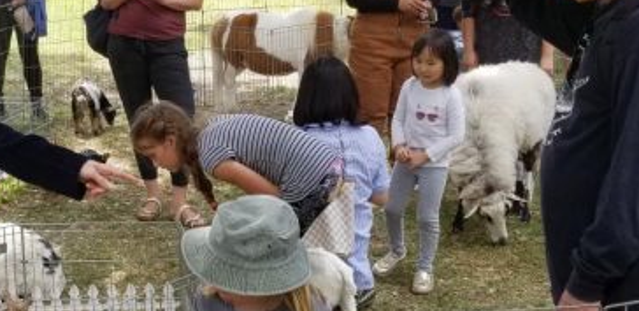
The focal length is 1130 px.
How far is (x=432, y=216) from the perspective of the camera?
20.0ft

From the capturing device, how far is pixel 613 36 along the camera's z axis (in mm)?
2747

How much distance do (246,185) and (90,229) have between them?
4.25 ft

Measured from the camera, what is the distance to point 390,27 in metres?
7.37

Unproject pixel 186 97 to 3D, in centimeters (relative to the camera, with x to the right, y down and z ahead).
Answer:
(-79, -35, 666)

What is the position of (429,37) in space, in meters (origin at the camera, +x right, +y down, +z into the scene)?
(0.57, -0.63, 6.09)

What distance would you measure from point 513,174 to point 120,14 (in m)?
2.54

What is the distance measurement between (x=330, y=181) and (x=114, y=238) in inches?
84.4

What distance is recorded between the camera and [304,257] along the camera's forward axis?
3.05 metres

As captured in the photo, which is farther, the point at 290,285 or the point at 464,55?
the point at 464,55

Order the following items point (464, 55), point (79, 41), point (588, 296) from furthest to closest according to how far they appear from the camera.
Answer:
point (79, 41), point (464, 55), point (588, 296)

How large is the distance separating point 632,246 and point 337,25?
7.68 metres

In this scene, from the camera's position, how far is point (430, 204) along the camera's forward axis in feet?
19.9

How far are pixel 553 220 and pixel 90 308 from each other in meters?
2.84

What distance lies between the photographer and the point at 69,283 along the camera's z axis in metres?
5.69

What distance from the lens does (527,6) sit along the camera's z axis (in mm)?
3400

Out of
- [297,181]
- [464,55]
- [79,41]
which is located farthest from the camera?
[79,41]

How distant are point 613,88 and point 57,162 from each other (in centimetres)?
159

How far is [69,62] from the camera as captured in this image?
40.8 feet

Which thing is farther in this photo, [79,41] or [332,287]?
[79,41]

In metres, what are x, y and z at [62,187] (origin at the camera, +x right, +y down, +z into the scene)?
(-0.77, 0.10, 3.32)

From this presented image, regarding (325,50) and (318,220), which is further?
(325,50)

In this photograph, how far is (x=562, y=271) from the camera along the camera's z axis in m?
3.07
